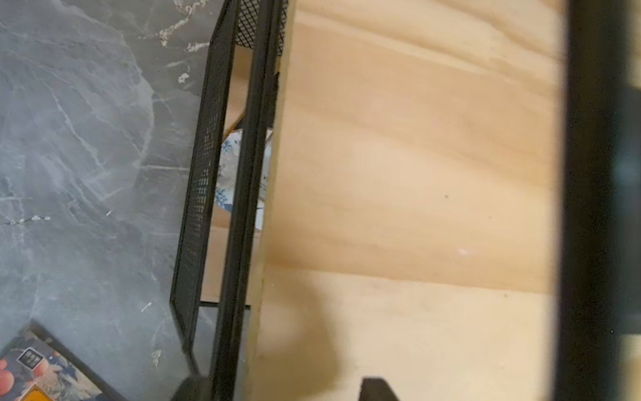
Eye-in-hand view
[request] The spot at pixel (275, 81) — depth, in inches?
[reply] ~4.5 in
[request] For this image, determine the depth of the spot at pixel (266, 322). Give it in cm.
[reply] ~10.1 cm
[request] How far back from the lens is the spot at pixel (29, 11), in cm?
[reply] ~21.6 cm
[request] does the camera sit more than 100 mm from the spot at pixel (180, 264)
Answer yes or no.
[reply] yes
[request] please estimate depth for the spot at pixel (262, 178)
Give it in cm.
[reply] ~11.2 cm
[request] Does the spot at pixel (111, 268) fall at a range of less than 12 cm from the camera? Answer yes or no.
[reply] no
